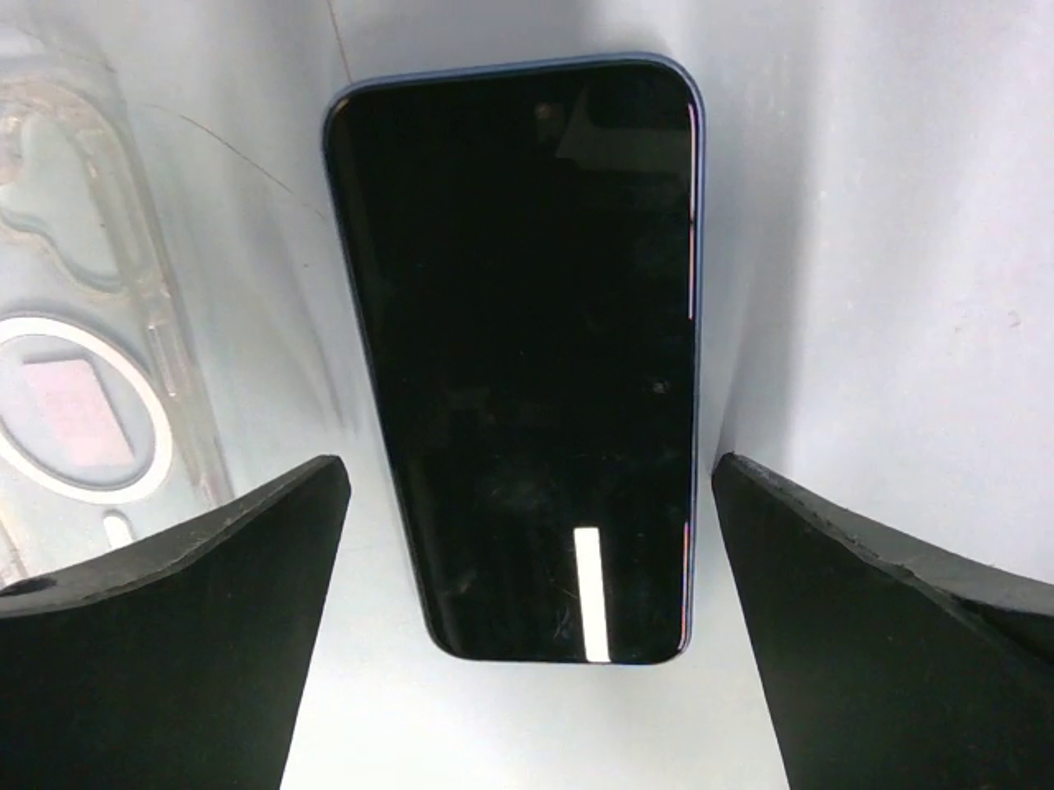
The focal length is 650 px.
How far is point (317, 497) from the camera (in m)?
0.131
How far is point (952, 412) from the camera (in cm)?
14.2
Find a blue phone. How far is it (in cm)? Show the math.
Location: (524, 354)
Edge pixels: (369, 368), (697, 359)
Span in pixels = √((697 − 369)² + (368 − 359)²) = 328 px
Real span ≈ 7.2 cm
Depth = focal length × real span / span in pixels = 650 × 7.2 / 328 = 14.3 cm
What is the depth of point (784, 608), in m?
0.109
